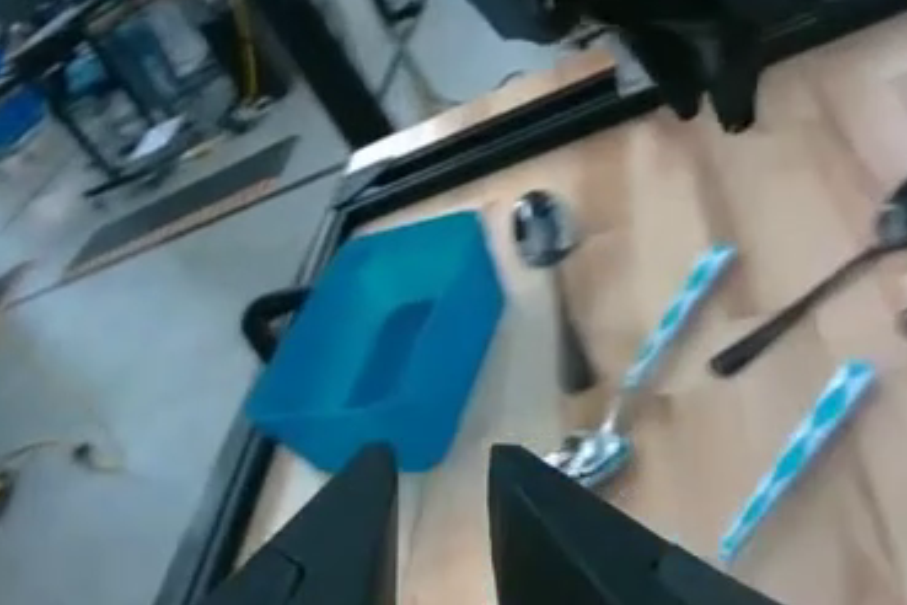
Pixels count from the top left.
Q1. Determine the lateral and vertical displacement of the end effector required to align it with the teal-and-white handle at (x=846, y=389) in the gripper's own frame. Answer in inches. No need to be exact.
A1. The gripper should go 8 in to the right and 4 in down.

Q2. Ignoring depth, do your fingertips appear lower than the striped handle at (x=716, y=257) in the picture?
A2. Yes.

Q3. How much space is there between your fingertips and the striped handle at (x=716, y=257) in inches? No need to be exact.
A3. 17 in, roughly.

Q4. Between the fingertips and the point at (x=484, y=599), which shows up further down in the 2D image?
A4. In the 2D image, the point at (x=484, y=599) appears further down.

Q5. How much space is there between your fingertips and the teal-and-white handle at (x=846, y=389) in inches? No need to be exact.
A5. 13 in, roughly.

